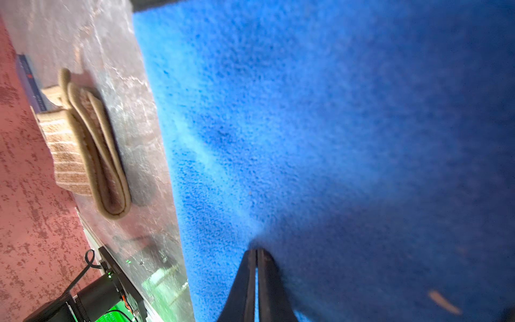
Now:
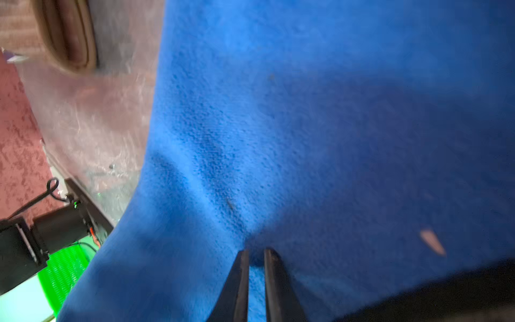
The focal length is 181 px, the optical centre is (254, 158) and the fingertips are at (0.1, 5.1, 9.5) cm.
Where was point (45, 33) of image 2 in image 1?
[95, 187]
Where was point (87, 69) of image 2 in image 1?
[124, 211]
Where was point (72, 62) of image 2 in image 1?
[114, 208]
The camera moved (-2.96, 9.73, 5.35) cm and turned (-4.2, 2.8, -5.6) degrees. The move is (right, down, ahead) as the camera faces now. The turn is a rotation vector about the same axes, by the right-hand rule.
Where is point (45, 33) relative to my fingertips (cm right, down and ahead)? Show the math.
Match in image 1: (95, 187)
Lens distortion: small, but non-square pixels can throw off triangulation
Depth by eye ≈ 12.4 cm
Right of the camera ≈ -14.4 cm
Down from the camera ≈ -8.0 cm
From the fingertips = (right, down, depth) - fingertips = (-14.4, -8.0, 12.4) - (0.1, 5.1, 9.5) = (-14.5, -13.1, 2.9) cm
If I closed now, would that point be between the fingertips? no
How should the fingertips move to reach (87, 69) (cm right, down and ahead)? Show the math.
Match in image 1: (124, 211)
Lens distortion: small, but non-square pixels can throw off triangulation
Depth by eye ≈ 14.4 cm
Right of the camera ≈ -13.4 cm
Down from the camera ≈ -6.6 cm
From the fingertips = (right, down, depth) - fingertips = (-13.4, -6.6, 14.4) - (0.1, 5.1, 9.5) = (-13.5, -11.7, 4.9) cm
If I closed now, would that point be between the fingertips? no
